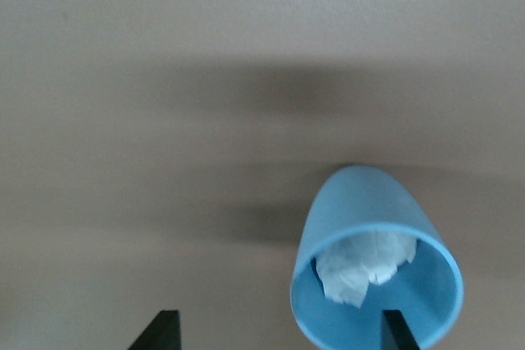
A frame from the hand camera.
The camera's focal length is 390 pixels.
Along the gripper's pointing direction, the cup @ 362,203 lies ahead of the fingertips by 0.033 m.
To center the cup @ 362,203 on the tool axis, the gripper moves 0.039 m to the right and 0.046 m up.
